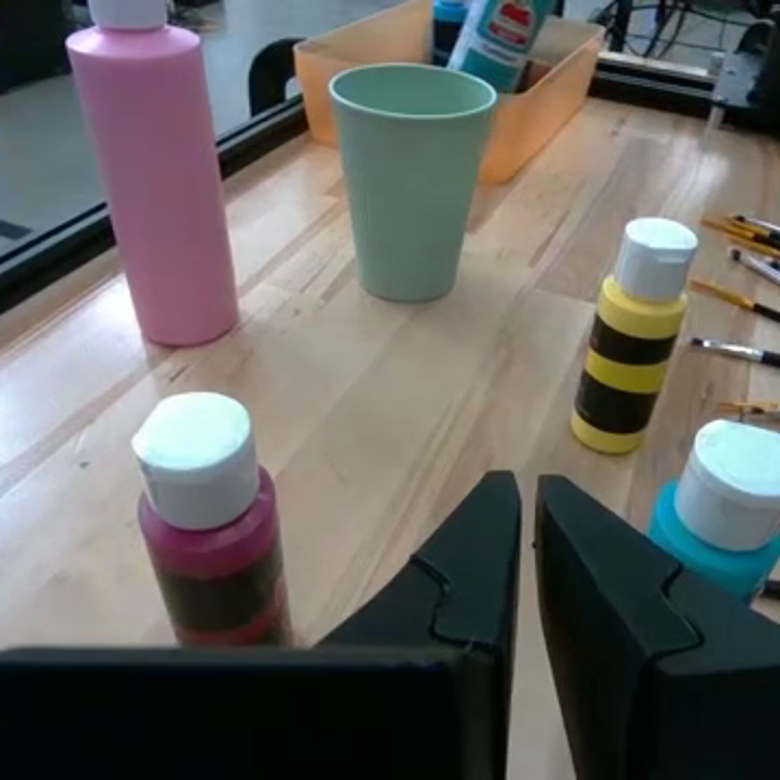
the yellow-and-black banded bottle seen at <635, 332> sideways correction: 5.6 centimeters to the right
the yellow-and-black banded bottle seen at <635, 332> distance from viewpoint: 27.3 centimeters
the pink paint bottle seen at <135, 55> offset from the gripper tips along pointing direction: 19.5 centimeters
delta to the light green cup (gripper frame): 3.7 centimeters to the left, 6.0 centimeters up, 24.8 centimeters forward
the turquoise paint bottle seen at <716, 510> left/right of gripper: right
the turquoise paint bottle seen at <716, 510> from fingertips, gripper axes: 5.4 centimeters to the right, 3.2 centimeters down, 6.1 centimeters forward
